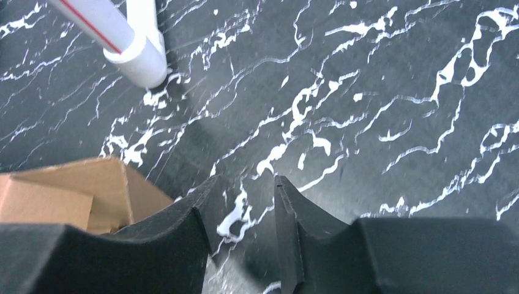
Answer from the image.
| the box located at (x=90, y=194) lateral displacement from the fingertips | 9.1 cm to the left |
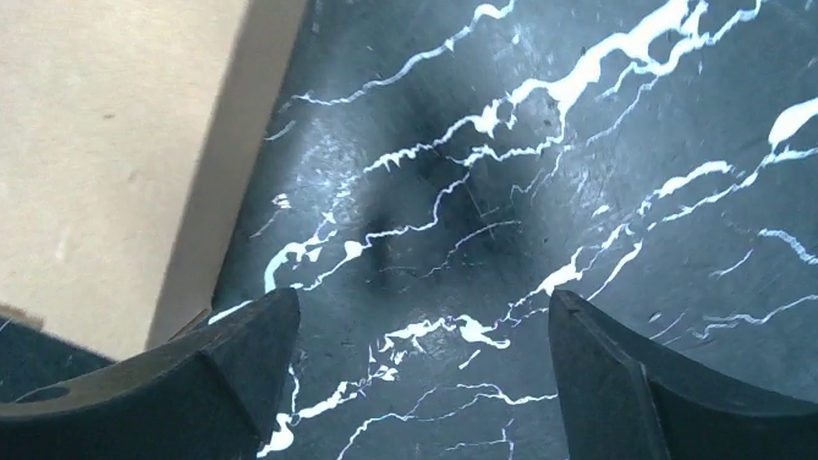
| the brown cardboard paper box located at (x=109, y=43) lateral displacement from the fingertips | 8.1 cm to the left |
